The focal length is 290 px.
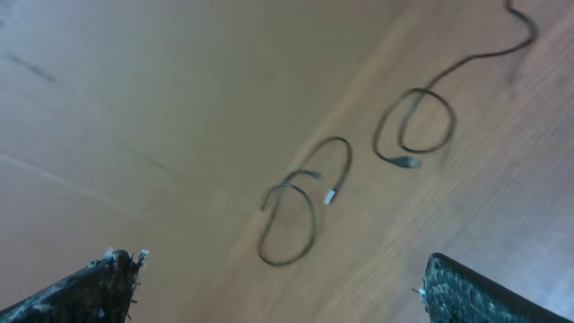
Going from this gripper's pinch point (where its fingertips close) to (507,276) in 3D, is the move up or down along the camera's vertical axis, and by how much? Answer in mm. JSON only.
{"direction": "down", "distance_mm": 76}

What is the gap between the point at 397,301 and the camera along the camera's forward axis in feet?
1.133

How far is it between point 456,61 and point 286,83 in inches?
13.75

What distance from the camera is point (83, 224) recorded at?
26.01 inches

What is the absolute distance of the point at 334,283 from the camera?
0.435 m

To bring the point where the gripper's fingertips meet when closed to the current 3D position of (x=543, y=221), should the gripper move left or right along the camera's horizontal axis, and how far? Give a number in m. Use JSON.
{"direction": "right", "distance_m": 0.246}

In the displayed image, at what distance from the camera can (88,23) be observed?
539 millimetres

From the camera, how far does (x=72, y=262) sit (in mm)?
681

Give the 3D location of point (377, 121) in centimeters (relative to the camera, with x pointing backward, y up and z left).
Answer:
(-54.8, 7.2, -17.4)

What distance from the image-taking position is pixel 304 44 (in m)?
0.663

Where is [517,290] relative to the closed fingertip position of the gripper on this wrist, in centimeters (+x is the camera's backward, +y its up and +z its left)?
(-16.9, -8.5, -21.3)

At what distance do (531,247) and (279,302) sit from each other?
1.251ft

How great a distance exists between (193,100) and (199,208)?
267mm

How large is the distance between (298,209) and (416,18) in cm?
47.7

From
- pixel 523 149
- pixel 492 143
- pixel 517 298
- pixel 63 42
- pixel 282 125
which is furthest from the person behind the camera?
pixel 282 125

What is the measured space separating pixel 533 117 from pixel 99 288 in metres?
0.424

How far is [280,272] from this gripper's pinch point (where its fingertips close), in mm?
491

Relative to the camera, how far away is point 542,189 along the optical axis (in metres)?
0.287

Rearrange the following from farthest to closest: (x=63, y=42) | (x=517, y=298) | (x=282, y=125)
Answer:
(x=282, y=125)
(x=63, y=42)
(x=517, y=298)

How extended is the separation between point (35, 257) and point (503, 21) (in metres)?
1.016

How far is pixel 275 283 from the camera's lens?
54.5cm

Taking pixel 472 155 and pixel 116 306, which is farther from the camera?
pixel 472 155

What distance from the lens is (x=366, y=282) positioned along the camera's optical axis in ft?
1.292

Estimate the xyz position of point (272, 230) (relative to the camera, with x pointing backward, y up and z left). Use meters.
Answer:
(-0.649, -0.156, 0.028)

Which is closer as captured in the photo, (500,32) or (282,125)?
(500,32)

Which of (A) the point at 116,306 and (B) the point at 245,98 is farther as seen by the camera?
(B) the point at 245,98

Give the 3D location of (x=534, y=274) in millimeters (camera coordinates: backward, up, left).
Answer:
(-260, -104, -225)
